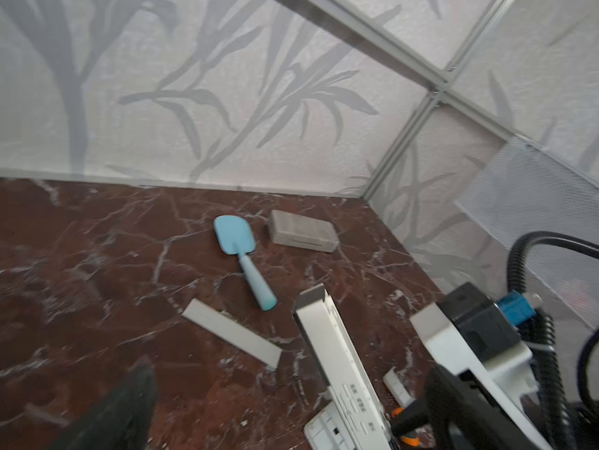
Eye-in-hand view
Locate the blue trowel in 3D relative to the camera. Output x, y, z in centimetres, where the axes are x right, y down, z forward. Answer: (-10.8, 0.9, 51.9)
